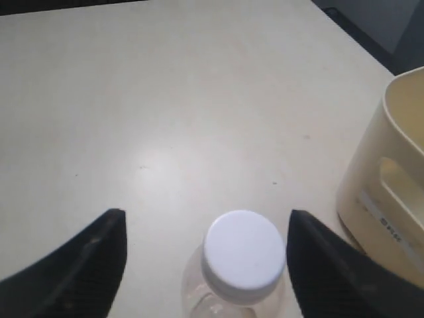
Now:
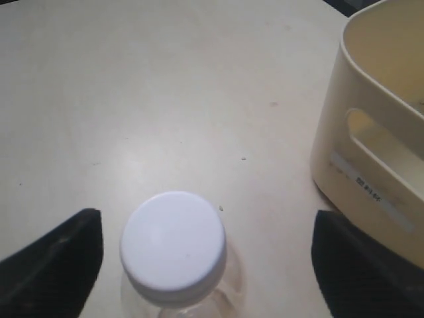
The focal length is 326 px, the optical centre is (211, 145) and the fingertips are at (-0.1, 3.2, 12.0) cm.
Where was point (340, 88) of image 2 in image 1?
[377, 138]
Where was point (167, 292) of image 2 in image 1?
[238, 289]
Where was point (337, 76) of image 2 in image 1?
[375, 128]
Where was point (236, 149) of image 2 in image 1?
[268, 173]
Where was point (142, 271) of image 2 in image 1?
[221, 269]
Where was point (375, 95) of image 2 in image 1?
[409, 150]
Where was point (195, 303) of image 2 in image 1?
[245, 305]
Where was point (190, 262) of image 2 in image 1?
[256, 270]
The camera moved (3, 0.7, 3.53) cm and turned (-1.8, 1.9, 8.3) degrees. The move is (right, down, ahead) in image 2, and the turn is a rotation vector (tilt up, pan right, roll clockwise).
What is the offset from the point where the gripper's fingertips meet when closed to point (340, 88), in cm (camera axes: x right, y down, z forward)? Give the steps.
Match in image 1: (377, 138)
Lens distortion: small
Without the rotation = (377, 138) rotated by (1.8, -1.9, -8.3) degrees = (361, 105)
Parallax in x = 361 - 340 = 21 px
Pixels from centre = 361 - 211 = 150 px
Depth = (focal length * move right - pixels from centre * move ahead) / parallax = (326 * 3 - 150 * 3.53) / 21 = (978 - 529.5) / 21 = 448.5 / 21 = 21.4 cm
Right of the camera = (x - centre x) * depth / focal length = (340 - 211) * 21.4 / 326 = 8.5 cm
Down from the camera = (y - centre y) * depth / focal length = (88 - 145) * 21.4 / 326 = -3.7 cm
From the fingertips = (right, down, depth) - fingertips = (8.5, -3.7, 21.4) - (-0.1, 3.2, 12.0) = (8.6, -6.9, 9.4) cm
Between the fingers? no
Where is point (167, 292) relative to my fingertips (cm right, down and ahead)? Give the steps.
Match in image 1: (238, 289)
Lens distortion: small
Without the rotation = (238, 289) rotated by (1.8, -1.9, -8.3) degrees = (246, 272)
Parallax in x = 246 - 167 = 79 px
Pixels from centre = 246 - 211 = 35 px
Depth = (focal length * move right - pixels from centre * move ahead) / parallax = (326 * 3 - 35 * 3.53) / 79 = (978 - 123.55) / 79 = 854.45 / 79 = 10.8 cm
Right of the camera = (x - centre x) * depth / focal length = (167 - 211) * 10.8 / 326 = -1.5 cm
Down from the camera = (y - centre y) * depth / focal length = (292 - 145) * 10.8 / 326 = 4.9 cm
From the fingertips = (right, down, depth) - fingertips = (-1.5, 4.9, 10.8) - (-0.1, 3.2, 12.0) = (-1.4, 1.7, -1.2) cm
Between the fingers? maybe
